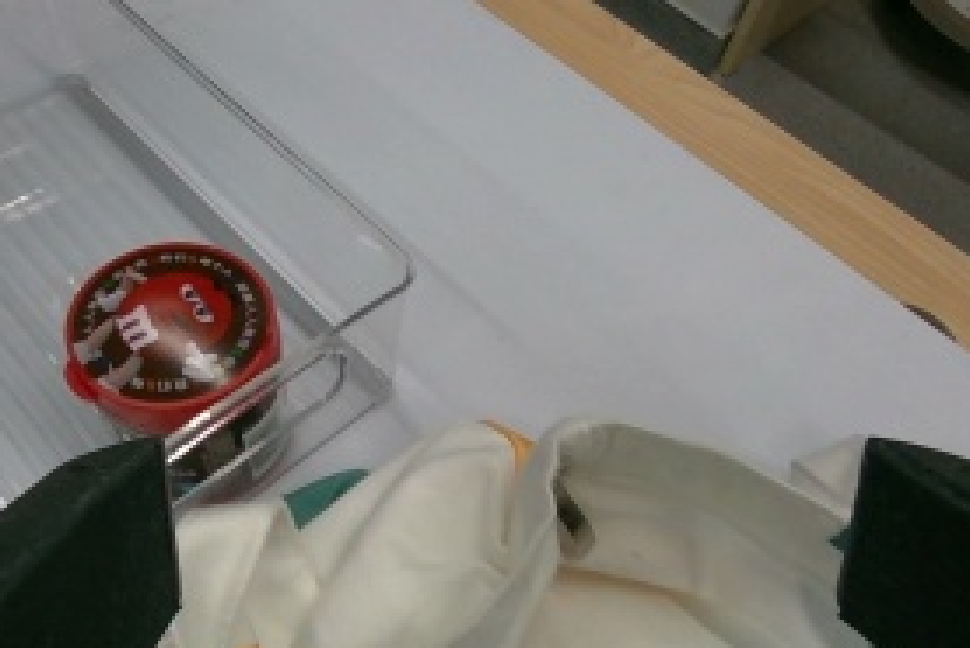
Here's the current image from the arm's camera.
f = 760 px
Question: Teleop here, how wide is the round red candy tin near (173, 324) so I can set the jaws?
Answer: 6.7 cm

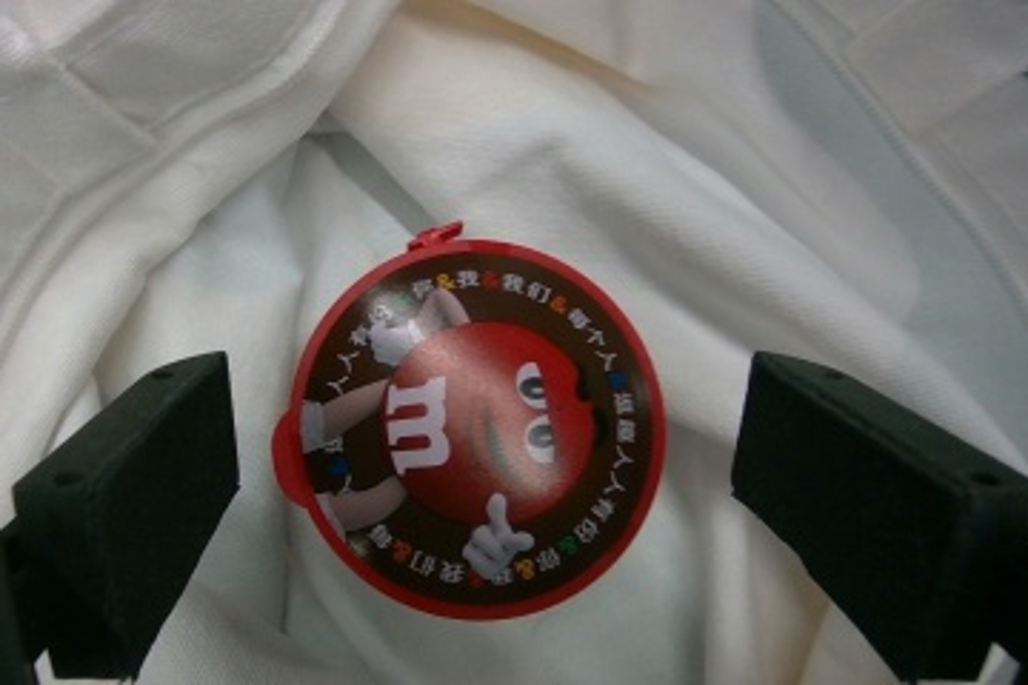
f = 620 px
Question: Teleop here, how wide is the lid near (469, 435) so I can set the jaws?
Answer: 6.3 cm

